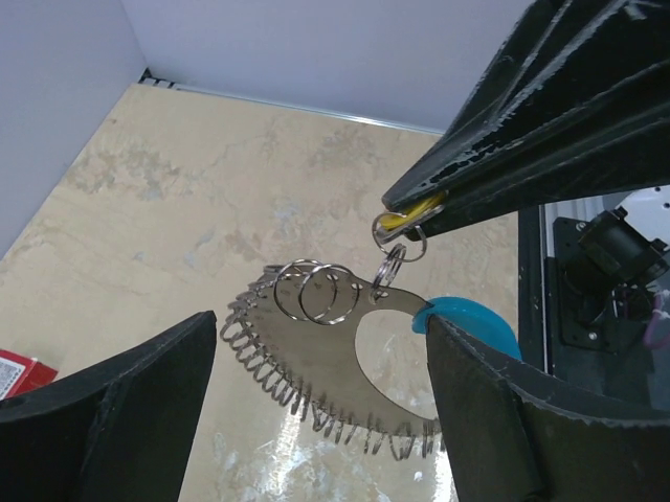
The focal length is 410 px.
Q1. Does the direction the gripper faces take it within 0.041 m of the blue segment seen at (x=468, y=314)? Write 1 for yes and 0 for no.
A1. 0

